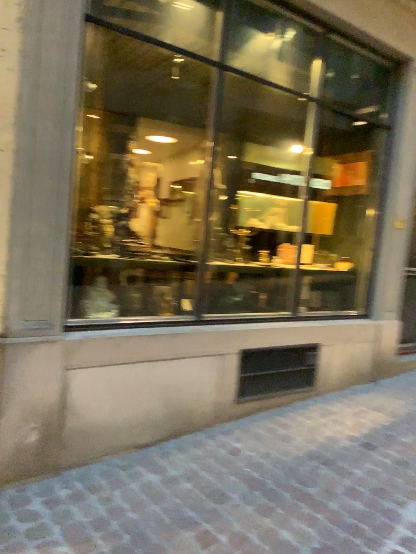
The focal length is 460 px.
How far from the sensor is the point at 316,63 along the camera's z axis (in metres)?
3.47

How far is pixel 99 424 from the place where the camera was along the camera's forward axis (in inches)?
87.6

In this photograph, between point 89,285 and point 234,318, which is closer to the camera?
point 89,285

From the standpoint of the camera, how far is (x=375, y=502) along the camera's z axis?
2.03 meters

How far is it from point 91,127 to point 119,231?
741mm

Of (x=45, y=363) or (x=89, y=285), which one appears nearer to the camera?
(x=45, y=363)

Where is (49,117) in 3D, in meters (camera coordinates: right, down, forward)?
(-0.67, -0.66, 1.95)

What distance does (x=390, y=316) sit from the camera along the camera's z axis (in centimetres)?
358

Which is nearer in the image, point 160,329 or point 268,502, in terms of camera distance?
point 268,502

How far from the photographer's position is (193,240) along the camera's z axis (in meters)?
2.54

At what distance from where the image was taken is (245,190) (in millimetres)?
3143

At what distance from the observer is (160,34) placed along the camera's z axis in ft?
7.31

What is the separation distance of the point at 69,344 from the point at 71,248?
0.43 metres

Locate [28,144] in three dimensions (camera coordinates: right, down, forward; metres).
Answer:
(-0.75, -0.53, 1.92)

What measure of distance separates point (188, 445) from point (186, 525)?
1.96 feet

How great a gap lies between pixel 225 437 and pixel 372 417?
984 mm

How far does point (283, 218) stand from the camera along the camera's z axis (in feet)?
10.9

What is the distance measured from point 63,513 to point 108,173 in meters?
1.84

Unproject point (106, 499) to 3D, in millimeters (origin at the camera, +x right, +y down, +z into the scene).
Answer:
(-438, 994, 1986)

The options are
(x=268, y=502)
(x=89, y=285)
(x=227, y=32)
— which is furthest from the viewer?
(x=227, y=32)

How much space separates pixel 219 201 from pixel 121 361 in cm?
125

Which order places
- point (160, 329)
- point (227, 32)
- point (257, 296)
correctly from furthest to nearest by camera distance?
point (257, 296), point (227, 32), point (160, 329)

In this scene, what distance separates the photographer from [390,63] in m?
3.35
